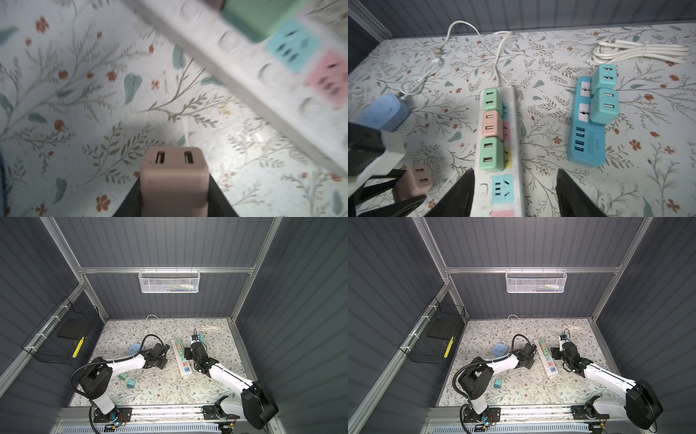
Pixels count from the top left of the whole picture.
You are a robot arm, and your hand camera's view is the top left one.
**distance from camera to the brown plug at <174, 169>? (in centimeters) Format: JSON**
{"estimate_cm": 6.8}

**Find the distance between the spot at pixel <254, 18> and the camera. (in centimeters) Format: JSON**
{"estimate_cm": 8.6}

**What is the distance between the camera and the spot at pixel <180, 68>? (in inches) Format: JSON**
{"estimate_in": 5.3}

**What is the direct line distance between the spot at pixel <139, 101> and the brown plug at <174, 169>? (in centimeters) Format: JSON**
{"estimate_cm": 8.6}

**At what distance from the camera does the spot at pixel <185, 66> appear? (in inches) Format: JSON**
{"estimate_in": 5.3}

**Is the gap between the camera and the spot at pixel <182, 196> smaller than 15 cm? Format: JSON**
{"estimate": true}

